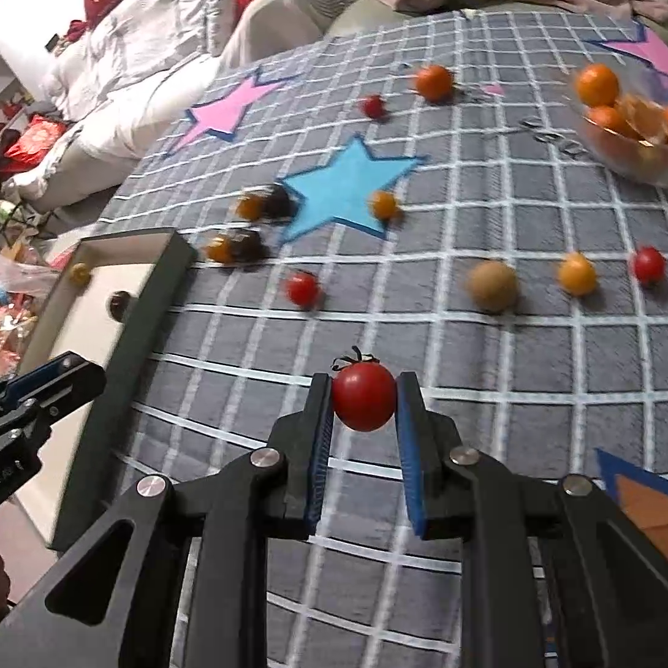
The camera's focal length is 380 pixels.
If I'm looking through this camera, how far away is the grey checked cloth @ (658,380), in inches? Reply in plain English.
The range from the camera to the grey checked cloth @ (658,380) is 5.7 inches.
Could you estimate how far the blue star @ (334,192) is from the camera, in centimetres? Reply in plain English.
The blue star @ (334,192) appears at a camera distance of 29.4 centimetres.
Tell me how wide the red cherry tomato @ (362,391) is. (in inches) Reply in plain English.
Width-wise, the red cherry tomato @ (362,391) comes in at 0.7 inches.
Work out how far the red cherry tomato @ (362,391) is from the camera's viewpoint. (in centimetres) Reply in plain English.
From the lens, the red cherry tomato @ (362,391) is about 10.6 centimetres away.
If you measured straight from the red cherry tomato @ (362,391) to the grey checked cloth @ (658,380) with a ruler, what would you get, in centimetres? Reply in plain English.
The red cherry tomato @ (362,391) and the grey checked cloth @ (658,380) sit about 15.8 centimetres from each other.
